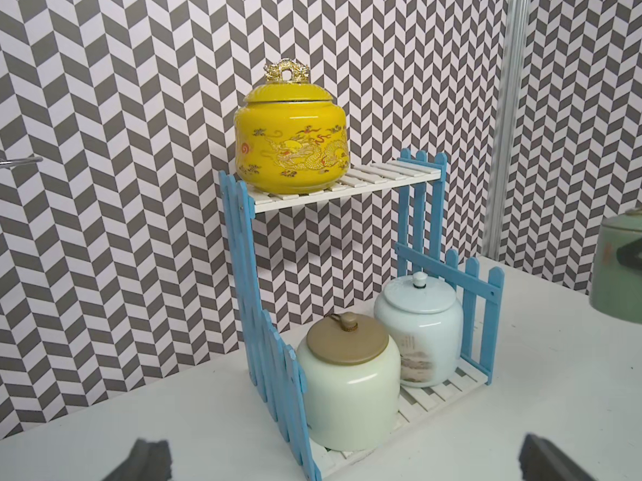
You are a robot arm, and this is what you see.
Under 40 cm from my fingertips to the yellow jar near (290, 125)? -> yes
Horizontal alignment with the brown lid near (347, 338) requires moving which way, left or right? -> right
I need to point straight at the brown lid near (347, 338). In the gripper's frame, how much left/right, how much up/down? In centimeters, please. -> right by 2.5 cm, down by 20.0 cm
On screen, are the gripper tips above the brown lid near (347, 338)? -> no
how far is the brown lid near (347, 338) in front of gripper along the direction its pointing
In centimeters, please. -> roughly 27.1 cm
